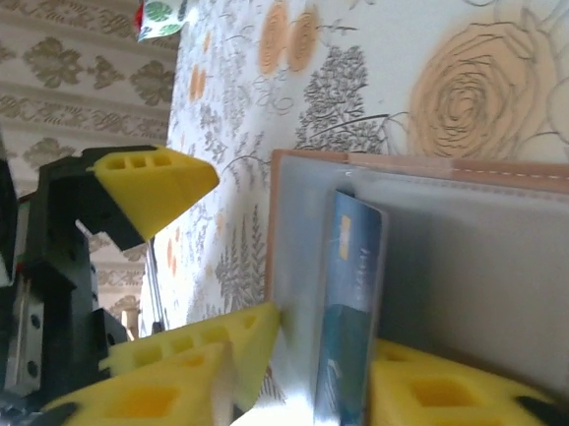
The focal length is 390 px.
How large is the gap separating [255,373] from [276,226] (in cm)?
6.3

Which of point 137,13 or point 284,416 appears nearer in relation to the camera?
point 284,416

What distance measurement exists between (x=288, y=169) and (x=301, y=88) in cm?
4.0

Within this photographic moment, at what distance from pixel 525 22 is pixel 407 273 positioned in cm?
6.4

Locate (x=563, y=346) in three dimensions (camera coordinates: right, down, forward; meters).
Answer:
(0.051, 0.025, 0.069)

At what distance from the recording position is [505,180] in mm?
81

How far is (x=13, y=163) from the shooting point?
572 millimetres

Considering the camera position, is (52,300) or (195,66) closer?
(52,300)

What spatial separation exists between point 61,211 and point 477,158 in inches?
7.36

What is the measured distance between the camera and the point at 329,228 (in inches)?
4.90

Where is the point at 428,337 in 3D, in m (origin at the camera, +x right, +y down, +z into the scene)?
(0.037, 0.032, 0.097)

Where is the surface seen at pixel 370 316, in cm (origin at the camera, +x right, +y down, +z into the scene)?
(1.9, 2.2, 8.3)

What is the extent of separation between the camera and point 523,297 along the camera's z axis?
0.08 m

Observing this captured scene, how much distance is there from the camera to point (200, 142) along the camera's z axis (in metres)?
0.36

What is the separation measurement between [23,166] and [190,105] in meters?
0.34

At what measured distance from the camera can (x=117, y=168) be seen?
0.688ft

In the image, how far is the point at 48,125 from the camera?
1.868 ft

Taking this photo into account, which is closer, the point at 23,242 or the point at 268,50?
the point at 23,242

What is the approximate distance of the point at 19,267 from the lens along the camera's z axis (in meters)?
0.16

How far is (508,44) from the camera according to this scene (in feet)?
0.27

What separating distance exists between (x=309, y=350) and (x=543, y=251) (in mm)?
87

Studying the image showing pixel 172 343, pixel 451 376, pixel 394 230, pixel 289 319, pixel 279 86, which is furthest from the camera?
pixel 279 86

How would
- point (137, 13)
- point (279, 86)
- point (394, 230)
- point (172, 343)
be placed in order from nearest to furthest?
point (394, 230) → point (172, 343) → point (279, 86) → point (137, 13)
